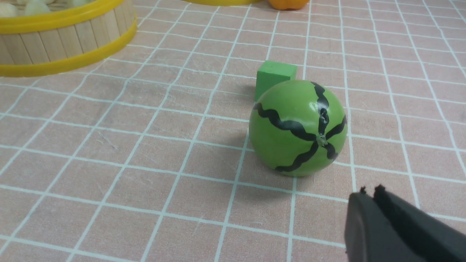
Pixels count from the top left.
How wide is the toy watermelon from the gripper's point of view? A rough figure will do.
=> 7 cm
